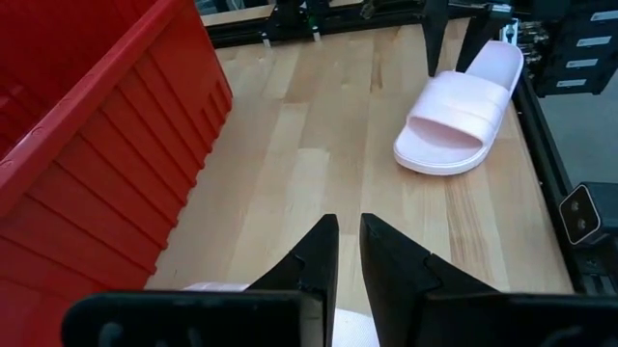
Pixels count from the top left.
A person stands in front of the camera, facing it. Which of their hands, right or left, is farther from the pink slide near (454, 120)?
(1) left
(2) right
Answer: 2
After exchanging the two side halves of this picture, would the left half contain the pink slide near (454, 120)?
(1) no
(2) yes
Answer: 2
If I pad the canvas so the wide strap near (462, 101) ends up centred, which side needs no padding, right or left?
(1) right
(2) left
Answer: 2
